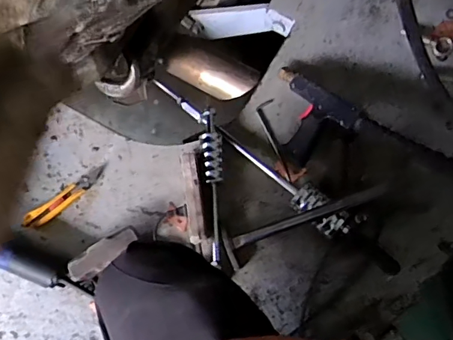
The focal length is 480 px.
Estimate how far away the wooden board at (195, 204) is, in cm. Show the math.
Edge pixels: (186, 152), (199, 243)
Physical size parallel to the image plane ≈ 17.5 cm
Apparent size = √((199 - 186)² + (243 - 152)²) = 92 px
Distance = focal length · physical size / apparent size = 480 · 17.5 / 92 = 91.3 cm
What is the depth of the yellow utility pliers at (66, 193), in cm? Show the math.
Edge pixels: (21, 225), (105, 167)
Physical size parallel to the image plane ≈ 20.1 cm
Apparent size = √((105 - 21)² + (225 - 167)²) = 102 px
Distance = focal length · physical size / apparent size = 480 · 20.1 / 102 = 94.6 cm
